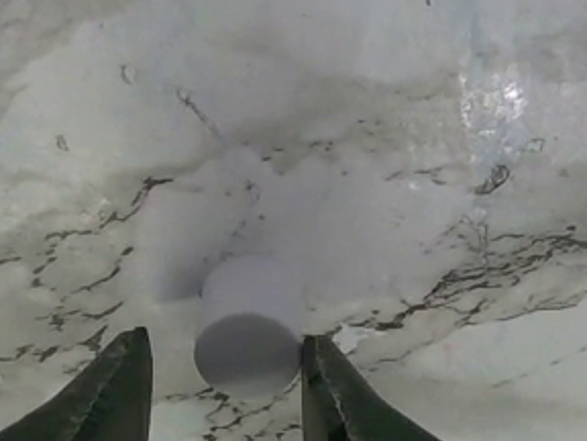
- How big is the white cap at (x=253, y=297) along its longest side? No need to be exact.
- about 1 inch
- The white cap at (x=253, y=297) — depth? No need to be exact.
- about 6 inches
- Would the white cap at (x=253, y=297) go between two walls 2 inches apart?
- yes
